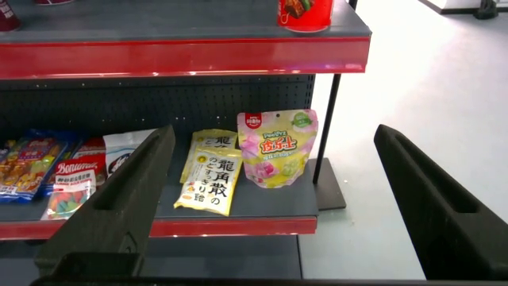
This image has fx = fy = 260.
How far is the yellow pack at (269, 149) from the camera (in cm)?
59.5
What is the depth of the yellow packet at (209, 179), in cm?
66.4
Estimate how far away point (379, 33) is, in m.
2.245
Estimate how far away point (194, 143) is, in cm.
75.0
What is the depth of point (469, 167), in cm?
136.2
